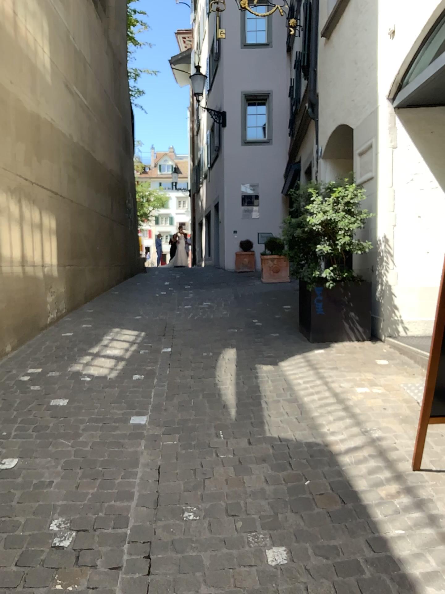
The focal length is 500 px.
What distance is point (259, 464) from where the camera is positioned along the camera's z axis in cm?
264

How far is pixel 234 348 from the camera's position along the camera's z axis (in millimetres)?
4945

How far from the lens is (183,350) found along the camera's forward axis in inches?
194

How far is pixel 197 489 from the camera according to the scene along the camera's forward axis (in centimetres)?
243

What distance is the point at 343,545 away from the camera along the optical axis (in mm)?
1993

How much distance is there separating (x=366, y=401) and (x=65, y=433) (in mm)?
1953

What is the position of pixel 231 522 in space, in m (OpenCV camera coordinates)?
(0.04, 0.99, 2.18)

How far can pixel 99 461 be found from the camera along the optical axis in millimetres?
2680

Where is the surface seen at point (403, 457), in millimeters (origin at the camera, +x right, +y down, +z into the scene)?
(955, 859, 2646)

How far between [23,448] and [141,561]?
1184 millimetres

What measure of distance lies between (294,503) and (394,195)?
3616 millimetres

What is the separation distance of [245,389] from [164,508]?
1524mm

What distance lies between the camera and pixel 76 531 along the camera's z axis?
6.95 ft

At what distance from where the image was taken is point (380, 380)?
12.2ft

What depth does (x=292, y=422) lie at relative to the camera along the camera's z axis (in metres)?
3.11

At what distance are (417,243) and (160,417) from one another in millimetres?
3107

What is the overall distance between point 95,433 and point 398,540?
1.79 m

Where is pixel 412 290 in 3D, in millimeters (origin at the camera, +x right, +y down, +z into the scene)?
(1859, -51, 4895)
